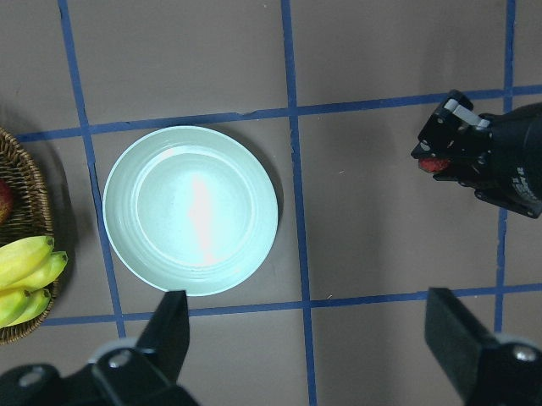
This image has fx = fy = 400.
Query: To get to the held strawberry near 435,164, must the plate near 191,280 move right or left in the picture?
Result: right
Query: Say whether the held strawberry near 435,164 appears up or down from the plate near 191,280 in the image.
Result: up
